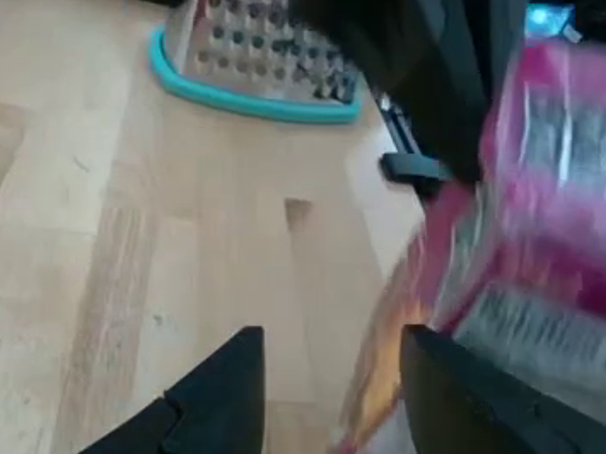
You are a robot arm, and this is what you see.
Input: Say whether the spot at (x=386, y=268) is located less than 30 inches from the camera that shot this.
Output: yes
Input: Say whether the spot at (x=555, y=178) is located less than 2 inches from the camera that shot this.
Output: no
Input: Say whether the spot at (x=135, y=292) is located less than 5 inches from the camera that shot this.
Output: no
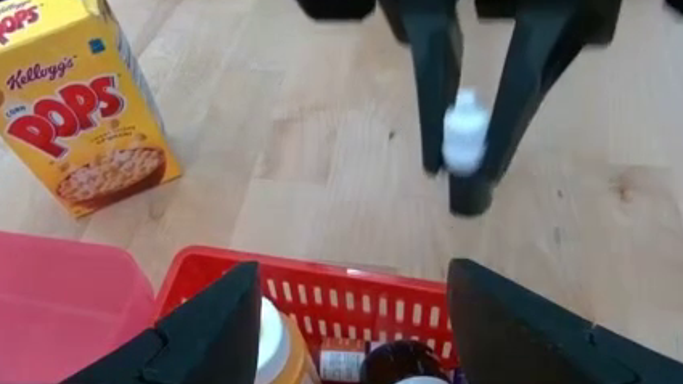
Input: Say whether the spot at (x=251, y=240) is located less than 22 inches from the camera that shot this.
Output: yes
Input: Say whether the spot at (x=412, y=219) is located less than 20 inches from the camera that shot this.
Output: yes
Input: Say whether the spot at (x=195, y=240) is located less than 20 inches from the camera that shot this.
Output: yes
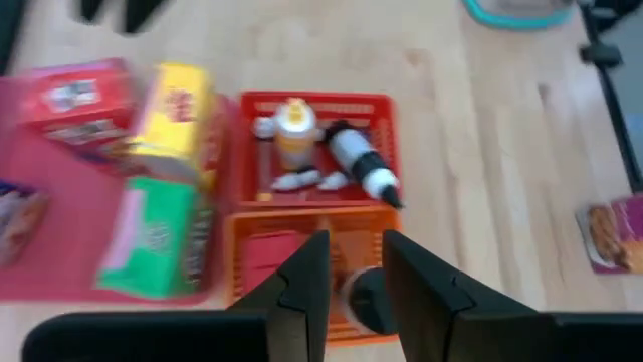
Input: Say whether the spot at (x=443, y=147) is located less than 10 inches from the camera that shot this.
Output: no
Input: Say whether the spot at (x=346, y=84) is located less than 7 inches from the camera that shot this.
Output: no
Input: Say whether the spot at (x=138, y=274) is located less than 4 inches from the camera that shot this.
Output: no
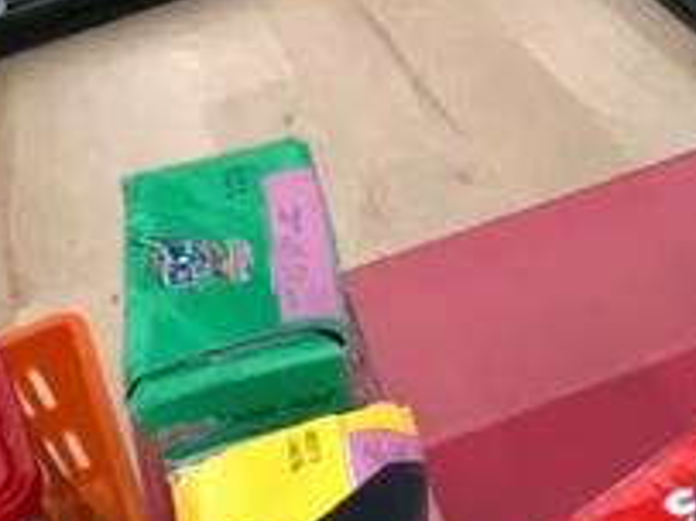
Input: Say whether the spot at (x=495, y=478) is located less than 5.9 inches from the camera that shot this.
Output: no
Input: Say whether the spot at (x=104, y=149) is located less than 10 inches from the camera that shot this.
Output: no
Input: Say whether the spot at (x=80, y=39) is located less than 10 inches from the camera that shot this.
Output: no
